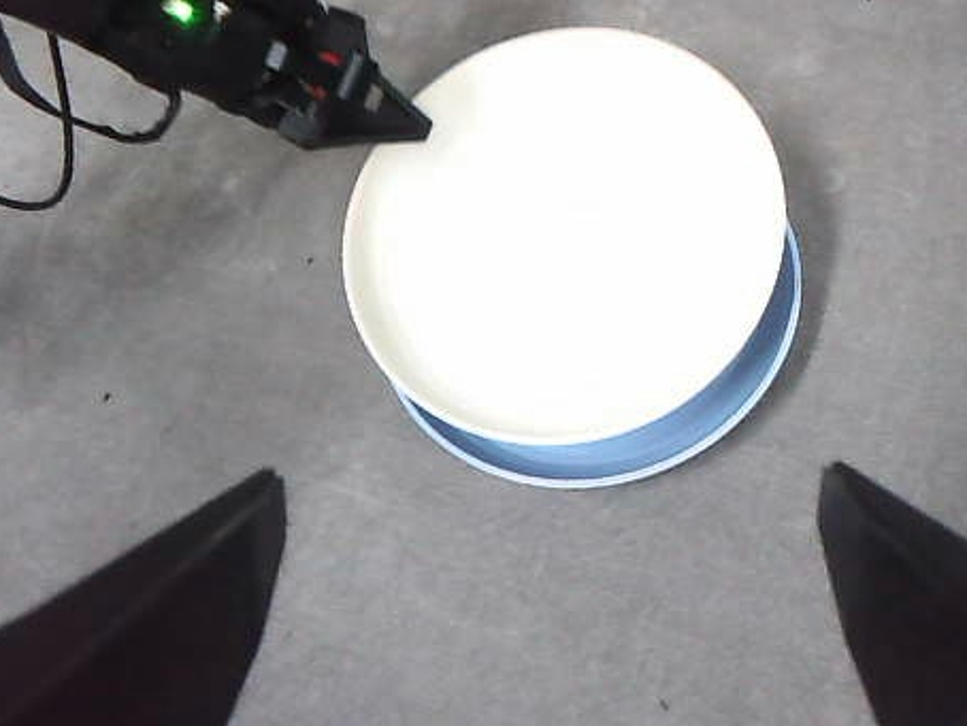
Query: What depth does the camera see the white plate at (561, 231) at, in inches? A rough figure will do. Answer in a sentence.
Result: The white plate at (561, 231) lies at roughly 17 inches from the camera.
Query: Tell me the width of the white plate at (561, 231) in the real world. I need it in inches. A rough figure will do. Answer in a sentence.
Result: The width of the white plate at (561, 231) is 7 inches.
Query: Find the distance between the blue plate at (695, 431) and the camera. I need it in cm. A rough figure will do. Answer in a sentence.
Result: The blue plate at (695, 431) is at a depth of 41 centimetres.
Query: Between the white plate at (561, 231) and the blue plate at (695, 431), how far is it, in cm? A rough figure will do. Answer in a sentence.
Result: In the real scene, the blue plate at (695, 431) and the white plate at (561, 231) are separated by 11 centimetres, point to point.
